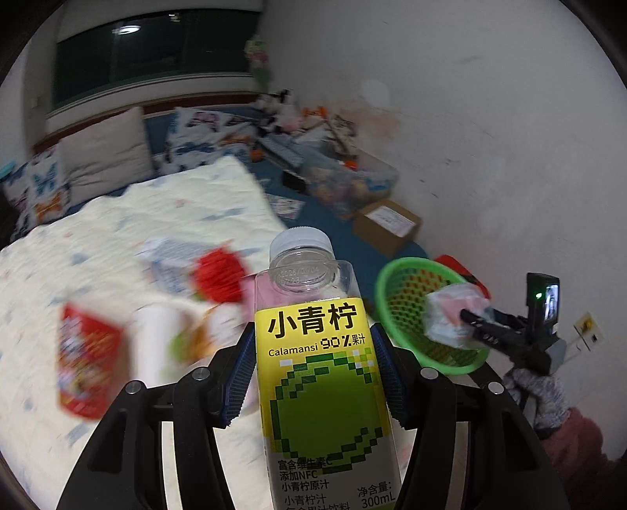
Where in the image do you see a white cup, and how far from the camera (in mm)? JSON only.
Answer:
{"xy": [157, 334], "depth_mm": 179}

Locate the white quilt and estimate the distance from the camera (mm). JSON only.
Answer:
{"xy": [118, 235], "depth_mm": 335}

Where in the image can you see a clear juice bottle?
(318, 377)

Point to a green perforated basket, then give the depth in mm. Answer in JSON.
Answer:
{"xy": [386, 275], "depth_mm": 436}

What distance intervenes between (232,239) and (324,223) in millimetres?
666

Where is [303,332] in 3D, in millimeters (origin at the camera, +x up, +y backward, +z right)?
(-29, -105, -4)

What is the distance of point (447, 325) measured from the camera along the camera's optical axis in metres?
0.312

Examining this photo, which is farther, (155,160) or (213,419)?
(155,160)

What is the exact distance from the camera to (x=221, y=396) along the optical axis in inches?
2.69

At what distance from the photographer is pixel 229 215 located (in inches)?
16.88

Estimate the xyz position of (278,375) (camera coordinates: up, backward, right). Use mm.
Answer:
(-46, -94, -14)

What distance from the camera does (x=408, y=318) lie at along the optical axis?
583mm

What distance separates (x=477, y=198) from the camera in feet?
2.489

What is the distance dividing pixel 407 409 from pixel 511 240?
37.79 inches

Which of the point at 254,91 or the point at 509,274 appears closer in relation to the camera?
the point at 509,274

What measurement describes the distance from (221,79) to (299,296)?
94.71 inches

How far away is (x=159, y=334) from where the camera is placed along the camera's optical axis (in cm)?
18.0

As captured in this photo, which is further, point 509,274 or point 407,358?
point 509,274

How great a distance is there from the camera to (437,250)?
97.8cm

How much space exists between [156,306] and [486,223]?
3.354 feet

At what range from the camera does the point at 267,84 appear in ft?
5.348

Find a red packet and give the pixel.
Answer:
[88, 365]
